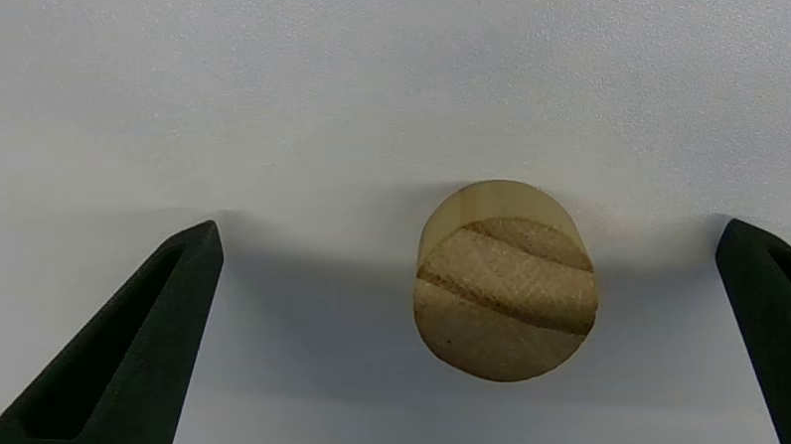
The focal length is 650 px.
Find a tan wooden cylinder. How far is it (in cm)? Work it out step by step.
Position in the image: (504, 284)
Edge pixels: (417, 270), (596, 292)
Size in pixels = √((596 − 417)² + (292 − 270)²) = 180 px
Actual size ≈ 2.9 cm
Distance = focal length × actual size / size in pixels = 650 × 2.9 / 180 = 10.5 cm
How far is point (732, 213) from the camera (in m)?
0.134
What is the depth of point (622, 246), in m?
0.138
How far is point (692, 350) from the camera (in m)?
0.146
